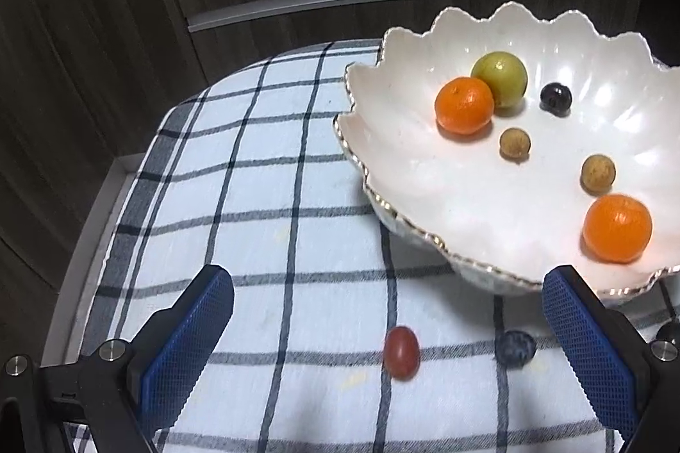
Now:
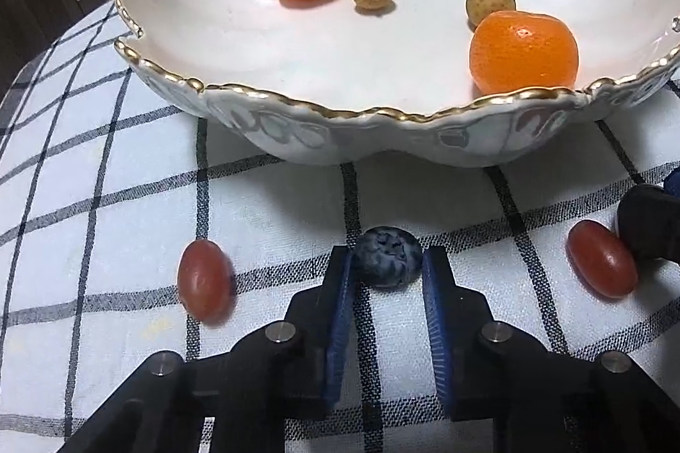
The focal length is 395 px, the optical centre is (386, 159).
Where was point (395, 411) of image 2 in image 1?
[514, 437]
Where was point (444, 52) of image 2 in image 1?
[562, 205]
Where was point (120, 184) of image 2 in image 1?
[312, 267]
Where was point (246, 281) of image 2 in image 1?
[427, 354]
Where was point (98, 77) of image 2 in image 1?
[267, 156]
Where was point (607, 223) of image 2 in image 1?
[646, 338]
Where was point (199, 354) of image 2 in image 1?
[390, 400]
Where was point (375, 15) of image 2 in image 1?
[515, 162]
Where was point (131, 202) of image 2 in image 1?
[327, 284]
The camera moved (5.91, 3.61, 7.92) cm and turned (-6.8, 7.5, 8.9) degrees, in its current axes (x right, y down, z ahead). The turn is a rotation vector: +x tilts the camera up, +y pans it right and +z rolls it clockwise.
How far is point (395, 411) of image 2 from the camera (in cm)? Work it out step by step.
In image 1: (514, 437)
Lens distortion: too large to triangulate
Estimated depth ~ 9.8 cm
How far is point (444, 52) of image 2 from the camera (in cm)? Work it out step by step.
In image 1: (562, 205)
Lens distortion: too large to triangulate
Estimated depth ~ 18.4 cm
